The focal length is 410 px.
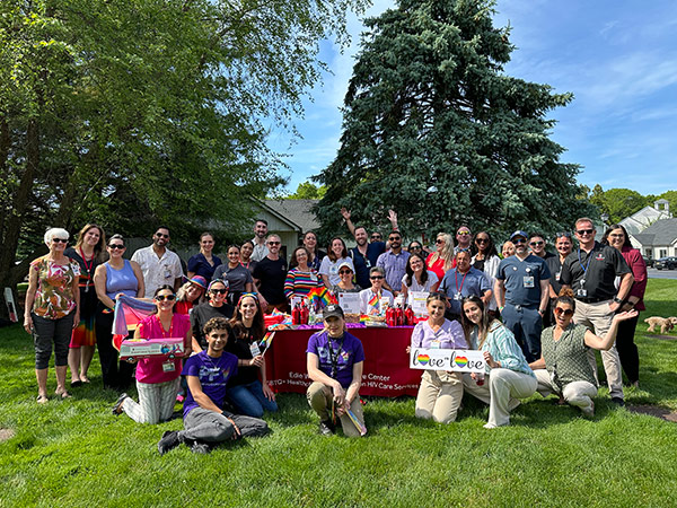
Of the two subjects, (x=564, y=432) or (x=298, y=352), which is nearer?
(x=564, y=432)

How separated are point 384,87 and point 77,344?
10.6 meters

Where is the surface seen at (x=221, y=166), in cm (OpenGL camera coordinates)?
(-286, 214, -1000)

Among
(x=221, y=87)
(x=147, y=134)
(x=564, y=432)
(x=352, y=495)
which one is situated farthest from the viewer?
(x=221, y=87)

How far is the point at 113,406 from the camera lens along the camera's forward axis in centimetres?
449

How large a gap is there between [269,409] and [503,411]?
236 cm

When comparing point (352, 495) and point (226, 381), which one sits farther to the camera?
point (226, 381)

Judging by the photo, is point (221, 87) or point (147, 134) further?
point (221, 87)

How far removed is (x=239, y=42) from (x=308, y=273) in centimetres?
924

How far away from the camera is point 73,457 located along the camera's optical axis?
330 cm

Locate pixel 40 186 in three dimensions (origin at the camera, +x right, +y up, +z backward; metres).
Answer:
(-8.66, 1.95, -11.84)

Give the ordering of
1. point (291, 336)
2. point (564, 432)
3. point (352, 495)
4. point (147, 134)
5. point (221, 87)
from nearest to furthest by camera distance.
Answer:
point (352, 495) → point (564, 432) → point (291, 336) → point (147, 134) → point (221, 87)

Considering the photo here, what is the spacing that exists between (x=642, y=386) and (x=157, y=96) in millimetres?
9456

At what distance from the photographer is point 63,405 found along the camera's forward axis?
4.52m

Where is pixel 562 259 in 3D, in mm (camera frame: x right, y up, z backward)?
(2963, -67, -5402)

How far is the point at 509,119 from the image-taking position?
1202cm

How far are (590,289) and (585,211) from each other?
8690 mm

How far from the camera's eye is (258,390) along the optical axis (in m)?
4.38

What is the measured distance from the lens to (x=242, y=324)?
4.36 metres

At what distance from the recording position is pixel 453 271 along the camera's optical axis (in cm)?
507

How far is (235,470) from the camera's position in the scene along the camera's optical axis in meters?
3.05

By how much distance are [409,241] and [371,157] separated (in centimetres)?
278

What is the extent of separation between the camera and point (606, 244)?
528cm
